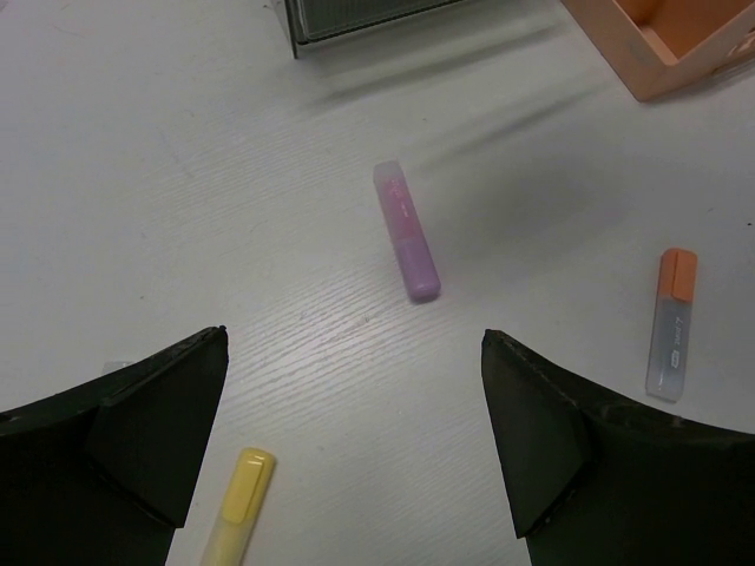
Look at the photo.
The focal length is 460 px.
To avoid crossing, the arm entering from the image's right edge should take which object, the yellow highlighter at (x=244, y=494) or the purple highlighter at (x=405, y=229)?
[A] the purple highlighter
[B] the yellow highlighter
A

Would nudging the yellow highlighter at (x=244, y=494) rightward in the camera's view give it more room from the purple highlighter at (x=405, y=229)?
[A] no
[B] yes
A

If the arm reached for the image centre instead of the orange-capped marker at (x=669, y=344), which way would it need to shift to reach the orange-capped marker at (x=669, y=344), left or right?
[A] left
[B] right
B

